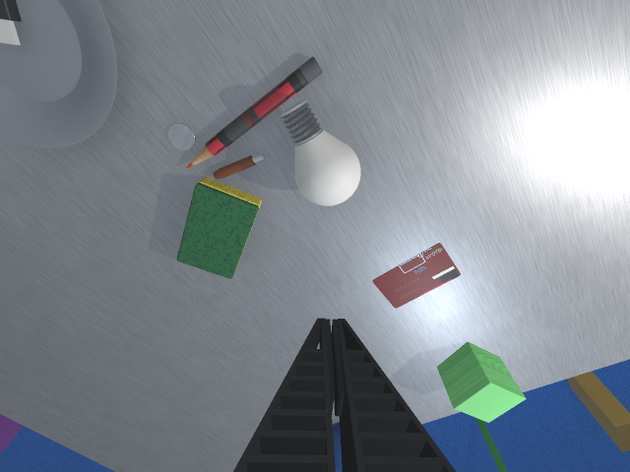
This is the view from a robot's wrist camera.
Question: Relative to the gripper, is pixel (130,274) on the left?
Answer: Yes

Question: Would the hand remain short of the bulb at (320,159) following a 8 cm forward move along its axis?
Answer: Yes

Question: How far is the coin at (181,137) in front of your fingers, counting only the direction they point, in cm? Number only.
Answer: 18.8

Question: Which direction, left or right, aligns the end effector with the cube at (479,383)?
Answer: right

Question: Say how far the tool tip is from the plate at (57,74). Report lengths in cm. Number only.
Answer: 29.7

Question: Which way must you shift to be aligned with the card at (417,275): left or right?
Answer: right

